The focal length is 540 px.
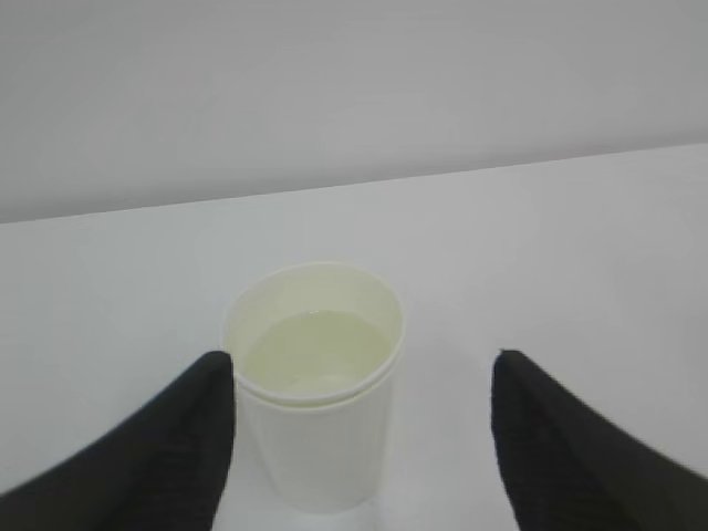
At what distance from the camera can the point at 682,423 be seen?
26.1cm

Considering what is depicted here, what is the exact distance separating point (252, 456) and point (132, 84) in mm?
295

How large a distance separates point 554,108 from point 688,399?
29.6 cm

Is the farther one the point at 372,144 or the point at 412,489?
the point at 372,144

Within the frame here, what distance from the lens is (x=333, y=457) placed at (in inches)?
7.80

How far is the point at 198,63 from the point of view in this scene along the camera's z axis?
0.411 metres

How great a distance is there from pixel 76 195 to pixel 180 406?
0.431 m

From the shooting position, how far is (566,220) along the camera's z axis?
41.2 cm

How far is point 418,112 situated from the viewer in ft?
1.539

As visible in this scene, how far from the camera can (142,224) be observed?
1.418 feet

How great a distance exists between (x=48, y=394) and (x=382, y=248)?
222 mm

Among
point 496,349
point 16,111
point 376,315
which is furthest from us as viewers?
point 16,111

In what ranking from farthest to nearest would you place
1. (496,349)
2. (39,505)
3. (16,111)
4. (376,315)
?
1. (16,111)
2. (496,349)
3. (376,315)
4. (39,505)

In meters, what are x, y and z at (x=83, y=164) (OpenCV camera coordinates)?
(-0.220, -0.068, 0.446)

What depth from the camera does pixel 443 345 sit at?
309 mm

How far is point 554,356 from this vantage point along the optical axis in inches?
11.78

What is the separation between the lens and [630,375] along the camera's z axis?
28.6cm

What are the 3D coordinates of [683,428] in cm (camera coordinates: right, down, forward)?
(15.5, 8.5, 25.9)

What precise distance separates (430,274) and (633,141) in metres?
0.300

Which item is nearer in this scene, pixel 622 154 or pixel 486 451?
pixel 486 451

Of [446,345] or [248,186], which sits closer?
[446,345]

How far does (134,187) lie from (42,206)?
7.7 cm

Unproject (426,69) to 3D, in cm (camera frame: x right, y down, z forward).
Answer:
(5.9, -14.5, 44.5)
